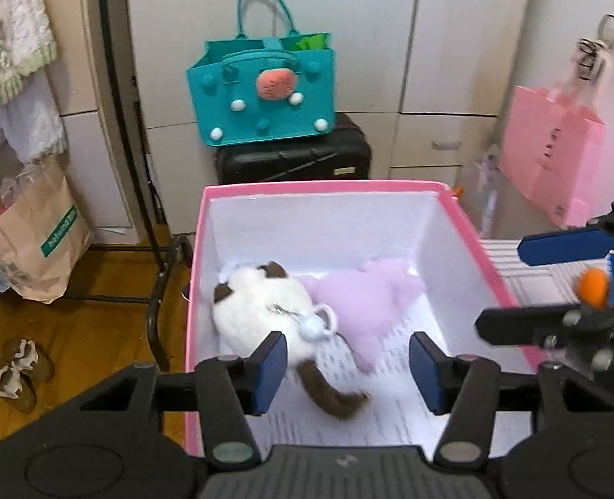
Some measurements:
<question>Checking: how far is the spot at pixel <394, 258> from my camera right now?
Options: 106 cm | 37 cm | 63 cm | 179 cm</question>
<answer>37 cm</answer>
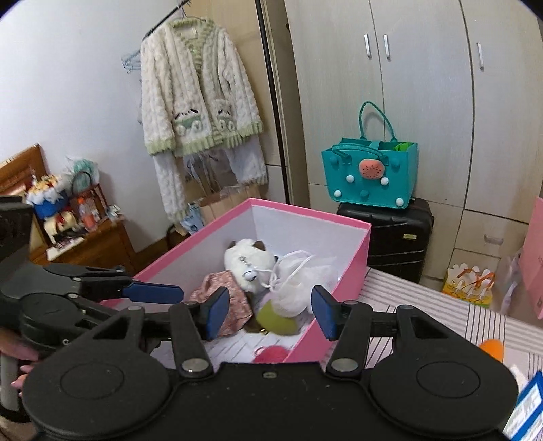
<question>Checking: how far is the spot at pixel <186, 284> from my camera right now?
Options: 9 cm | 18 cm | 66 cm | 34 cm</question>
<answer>34 cm</answer>
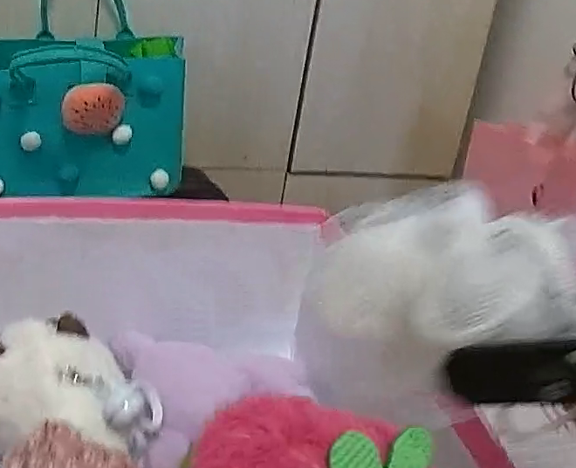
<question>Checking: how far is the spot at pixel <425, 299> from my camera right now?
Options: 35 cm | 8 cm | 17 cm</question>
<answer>17 cm</answer>
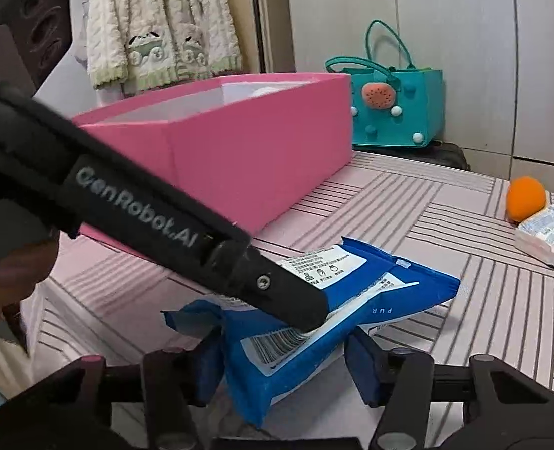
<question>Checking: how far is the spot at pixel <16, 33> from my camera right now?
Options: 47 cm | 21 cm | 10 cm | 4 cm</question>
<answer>10 cm</answer>
